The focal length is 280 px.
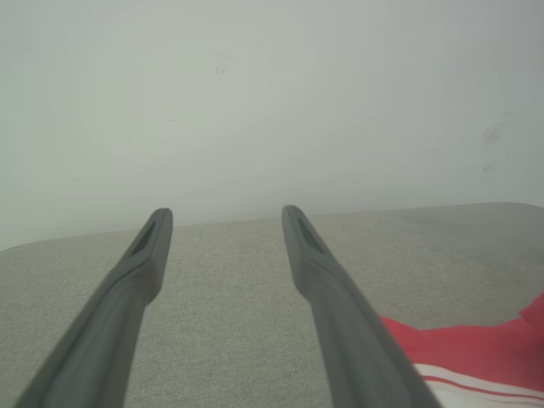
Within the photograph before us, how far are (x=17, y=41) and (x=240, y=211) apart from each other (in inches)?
21.53

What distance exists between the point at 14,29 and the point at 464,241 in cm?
82.5

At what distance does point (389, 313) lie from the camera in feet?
1.014

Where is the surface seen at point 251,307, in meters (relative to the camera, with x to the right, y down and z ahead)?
(-0.022, 0.112, 0.304)

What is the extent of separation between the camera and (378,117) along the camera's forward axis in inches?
26.28

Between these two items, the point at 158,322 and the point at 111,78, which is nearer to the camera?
the point at 158,322

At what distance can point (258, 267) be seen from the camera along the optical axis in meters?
0.369

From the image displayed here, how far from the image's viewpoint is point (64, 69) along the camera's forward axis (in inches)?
18.10

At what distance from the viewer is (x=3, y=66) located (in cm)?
42.9

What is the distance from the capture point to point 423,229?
482 millimetres

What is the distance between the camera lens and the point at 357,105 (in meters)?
0.641

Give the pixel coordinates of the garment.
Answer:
(474, 345)

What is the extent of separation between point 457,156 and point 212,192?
652mm

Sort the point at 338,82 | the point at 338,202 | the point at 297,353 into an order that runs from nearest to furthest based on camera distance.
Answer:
the point at 297,353, the point at 338,82, the point at 338,202

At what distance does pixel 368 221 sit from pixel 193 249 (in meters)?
0.304

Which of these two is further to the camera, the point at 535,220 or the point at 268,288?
the point at 535,220

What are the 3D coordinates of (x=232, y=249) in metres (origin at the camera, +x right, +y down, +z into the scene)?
(-0.057, 0.066, 0.406)

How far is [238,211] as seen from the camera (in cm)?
67.8
